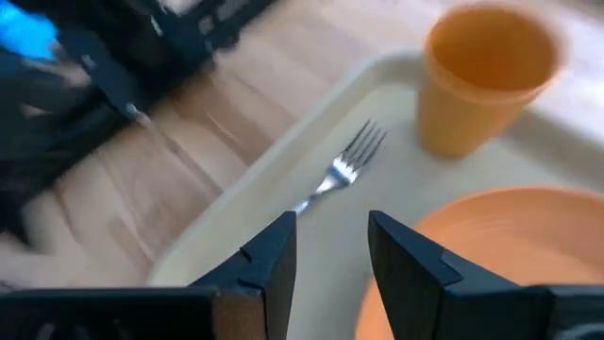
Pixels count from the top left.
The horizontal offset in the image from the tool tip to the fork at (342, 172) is two centimetres right.
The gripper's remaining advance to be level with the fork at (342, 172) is sixteen centimetres.
